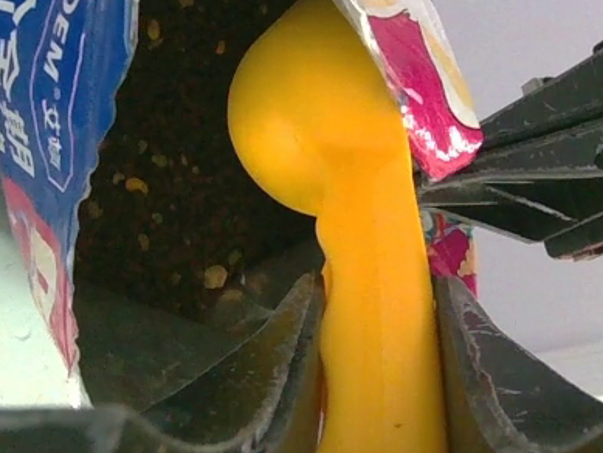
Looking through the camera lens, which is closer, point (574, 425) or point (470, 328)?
point (574, 425)

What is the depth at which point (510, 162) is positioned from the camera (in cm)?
21.4

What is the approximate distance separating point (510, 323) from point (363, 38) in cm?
83.5

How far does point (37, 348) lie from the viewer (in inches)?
12.92

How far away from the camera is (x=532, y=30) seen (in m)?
0.750

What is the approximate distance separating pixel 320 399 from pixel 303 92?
0.288ft

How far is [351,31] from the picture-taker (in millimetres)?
173

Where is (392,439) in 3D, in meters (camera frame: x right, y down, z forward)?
(0.015, 0.034, 0.106)

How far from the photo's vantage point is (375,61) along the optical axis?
15.9 centimetres

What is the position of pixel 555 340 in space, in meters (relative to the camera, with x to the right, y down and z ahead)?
(0.366, 0.164, 0.919)

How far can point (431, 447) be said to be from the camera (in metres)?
0.105

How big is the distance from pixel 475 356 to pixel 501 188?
0.485ft

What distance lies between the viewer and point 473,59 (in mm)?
780

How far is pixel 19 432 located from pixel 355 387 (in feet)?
0.267

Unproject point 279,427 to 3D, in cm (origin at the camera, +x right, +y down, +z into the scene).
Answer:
(-0.2, 2.1, 7.2)

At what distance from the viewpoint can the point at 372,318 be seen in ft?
0.398

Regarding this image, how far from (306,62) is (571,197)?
0.118 m

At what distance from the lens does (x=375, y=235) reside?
0.447ft
